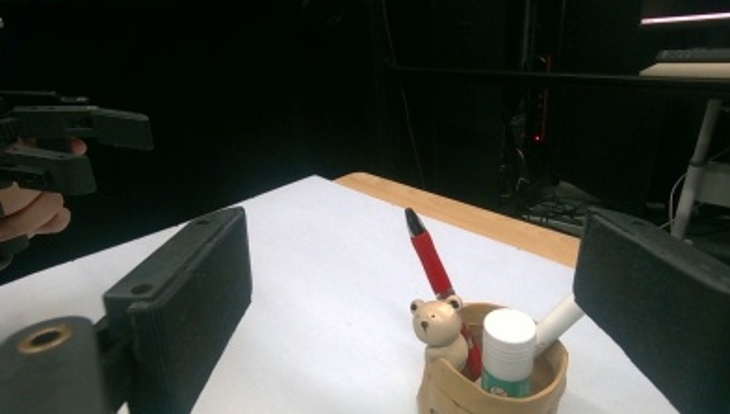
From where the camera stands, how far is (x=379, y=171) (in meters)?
1.651

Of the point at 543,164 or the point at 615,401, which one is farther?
the point at 543,164

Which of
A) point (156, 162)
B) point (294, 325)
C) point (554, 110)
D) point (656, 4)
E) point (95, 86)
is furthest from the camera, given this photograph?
point (554, 110)

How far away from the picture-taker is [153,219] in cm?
119.1

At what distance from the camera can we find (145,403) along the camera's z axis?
0.208ft

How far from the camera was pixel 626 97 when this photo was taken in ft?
5.309

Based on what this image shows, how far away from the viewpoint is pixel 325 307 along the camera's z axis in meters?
0.395

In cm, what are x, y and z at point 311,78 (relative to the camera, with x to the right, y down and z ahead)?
(-19.3, -46.1, 144.6)

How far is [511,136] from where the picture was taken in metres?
1.937

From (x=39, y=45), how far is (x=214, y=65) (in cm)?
41.3

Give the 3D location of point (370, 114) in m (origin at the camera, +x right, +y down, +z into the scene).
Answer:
(0.022, -0.364, 1.575)

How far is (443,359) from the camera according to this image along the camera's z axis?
0.732 feet

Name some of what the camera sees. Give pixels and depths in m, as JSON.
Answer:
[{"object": "red pen", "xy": [430, 258], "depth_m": 0.234}, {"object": "cup", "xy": [493, 407], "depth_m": 0.205}, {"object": "white-capped glue stick", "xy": [508, 349], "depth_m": 0.195}]

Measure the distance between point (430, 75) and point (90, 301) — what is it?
1209 millimetres

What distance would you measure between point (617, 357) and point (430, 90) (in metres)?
1.327

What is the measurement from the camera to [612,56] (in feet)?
5.653

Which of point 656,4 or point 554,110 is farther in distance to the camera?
point 554,110

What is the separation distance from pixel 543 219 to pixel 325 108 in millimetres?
1159
